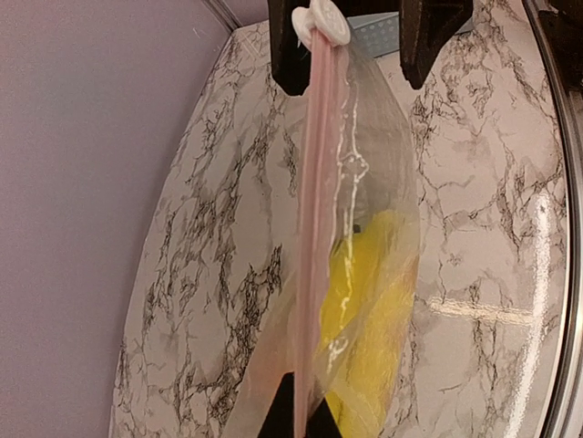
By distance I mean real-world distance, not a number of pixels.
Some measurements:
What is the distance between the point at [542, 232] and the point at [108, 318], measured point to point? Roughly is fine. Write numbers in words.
Seventy-four centimetres.

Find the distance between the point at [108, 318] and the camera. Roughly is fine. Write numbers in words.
Fifty-three centimetres.

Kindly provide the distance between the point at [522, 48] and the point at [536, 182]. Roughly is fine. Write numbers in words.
Twenty-five centimetres.

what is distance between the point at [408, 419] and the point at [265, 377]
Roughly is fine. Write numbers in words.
Twenty centimetres.

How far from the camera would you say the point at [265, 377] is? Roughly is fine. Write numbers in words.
Thirty-eight centimetres.

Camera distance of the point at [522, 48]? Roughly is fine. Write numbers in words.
Thirty-six centimetres.

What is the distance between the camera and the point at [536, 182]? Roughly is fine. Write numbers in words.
Thirty centimetres.

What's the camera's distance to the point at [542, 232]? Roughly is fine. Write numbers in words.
Twenty-nine centimetres.

